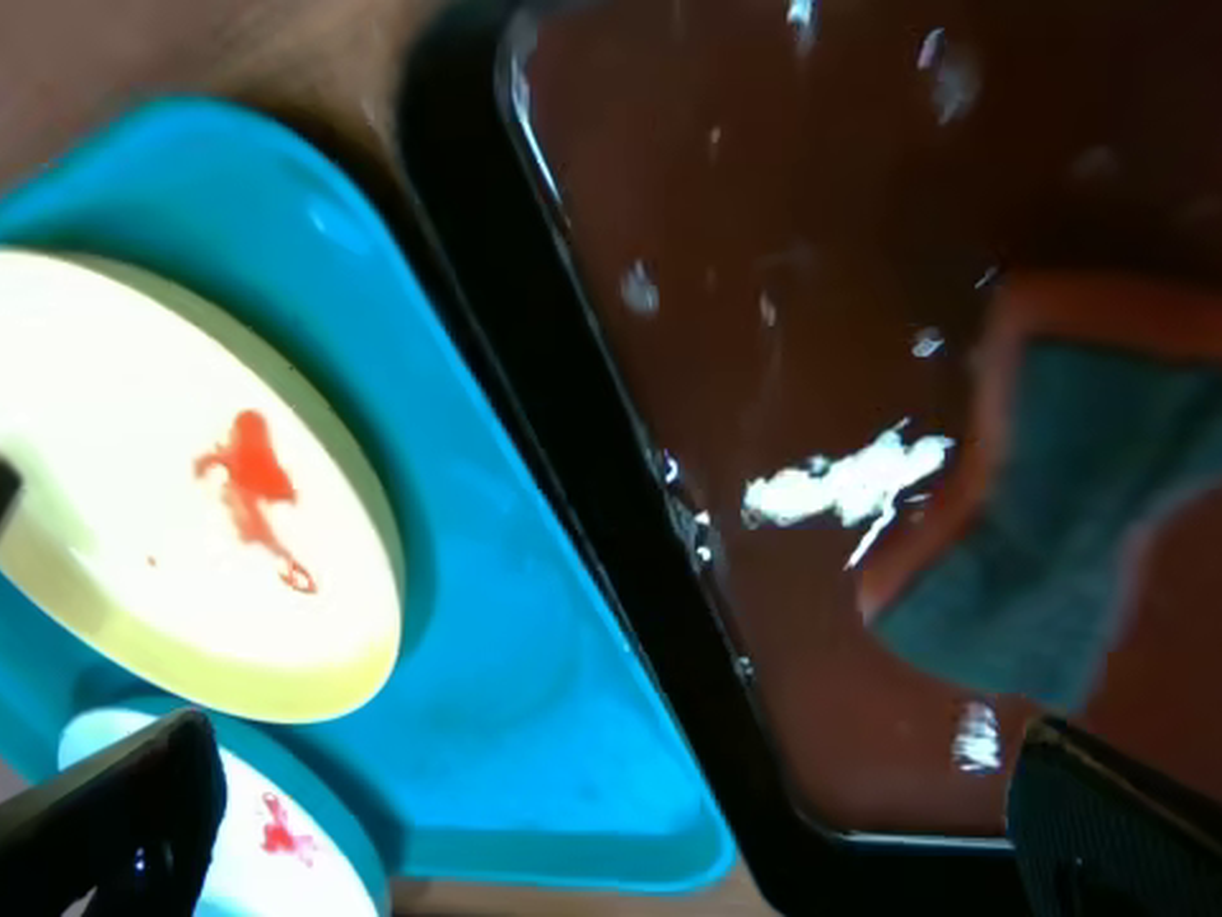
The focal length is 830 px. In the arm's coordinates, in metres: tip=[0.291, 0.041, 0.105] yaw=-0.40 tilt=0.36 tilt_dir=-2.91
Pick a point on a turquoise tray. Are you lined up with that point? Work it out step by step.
Turquoise tray: at (512, 775)
Where the gripper would land: (756, 337)
Gap right in the picture ≈ -0.073 m
Gap up in the picture ≈ -0.205 m
Picture right, in the arm's axes = (cos(yaw), sin(yaw)) = (cos(-0.40), sin(-0.40)) = (0.921, -0.389)
Picture up, in the arm's axes = (-sin(yaw), cos(yaw)) = (0.389, 0.921)
Move = gap right × picture right + gap up × picture up = -0.073 × (0.921, -0.389) + (-0.205) × (0.389, 0.921) = (-0.147, -0.160) m
Target = tip + move = (0.291, 0.041) + (-0.147, -0.160) = (0.144, -0.119) m
Length of the move = √((-0.147)² + (-0.160)²) = 0.217 m
Lined up (within 0.02 m)? 0.217 ≥ 0.02, so no
